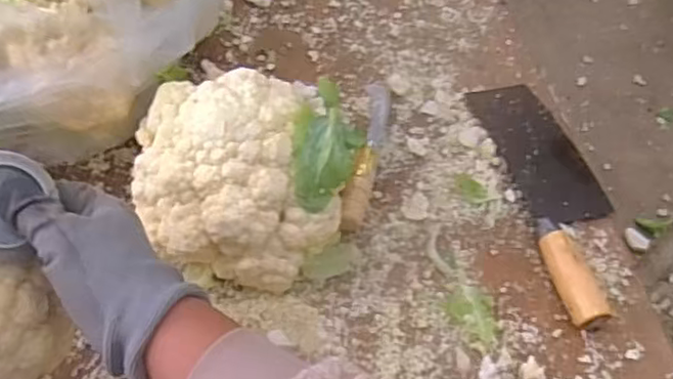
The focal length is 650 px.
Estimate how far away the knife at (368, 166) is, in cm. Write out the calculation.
Edges: (383, 83), (347, 233)
True span across the line of sight ≈ 14.6 cm
Span in pixels = sqrt((383 - 347)^2 + (233 - 83)^2) = 154 px
Distance = focal length * true span / span in pixels = 650 * 14.6 / 154 = 61.6 cm
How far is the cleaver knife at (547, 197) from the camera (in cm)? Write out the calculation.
Edges: (502, 87), (610, 314)
True span across the line of sight ≈ 23.3 cm
Span in pixels = sqrt((610 - 502)^2 + (314 - 87)^2) = 251 px
Distance = focal length * true span / span in pixels = 650 * 23.3 / 251 = 60.3 cm
